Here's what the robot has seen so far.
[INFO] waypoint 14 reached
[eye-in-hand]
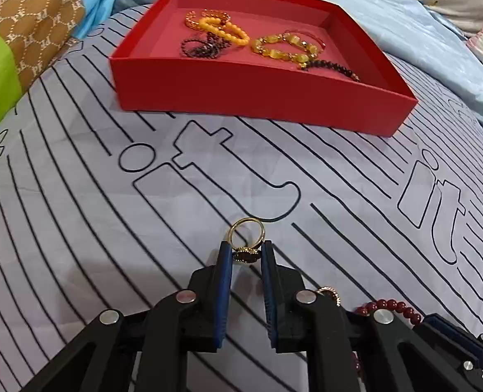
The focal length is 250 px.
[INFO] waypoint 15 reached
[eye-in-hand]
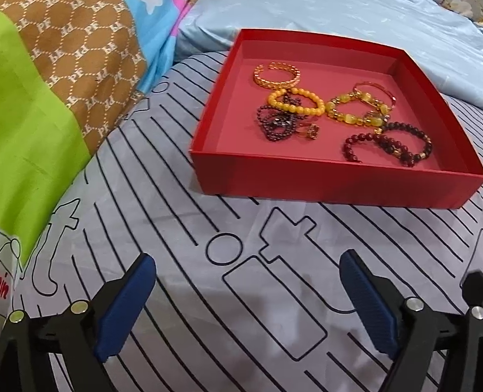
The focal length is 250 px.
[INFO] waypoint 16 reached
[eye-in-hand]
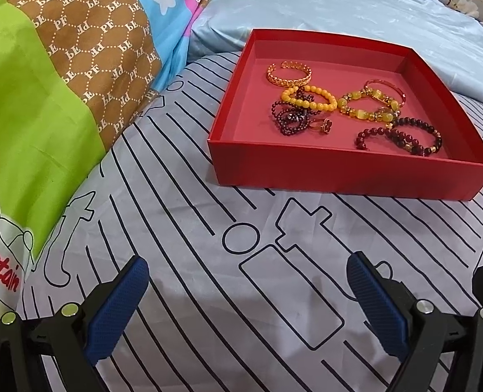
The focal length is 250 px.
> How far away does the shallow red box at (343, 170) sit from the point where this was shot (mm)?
166 mm.
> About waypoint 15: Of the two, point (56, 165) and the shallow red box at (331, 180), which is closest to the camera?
The shallow red box at (331, 180).
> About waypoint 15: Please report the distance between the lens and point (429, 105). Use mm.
221 mm.
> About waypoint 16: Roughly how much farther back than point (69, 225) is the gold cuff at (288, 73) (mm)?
109 mm.
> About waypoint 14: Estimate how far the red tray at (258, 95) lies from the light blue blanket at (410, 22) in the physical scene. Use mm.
607 mm.
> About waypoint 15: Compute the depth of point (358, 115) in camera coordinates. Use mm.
249 mm.
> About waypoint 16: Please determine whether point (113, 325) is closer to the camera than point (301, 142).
Yes.
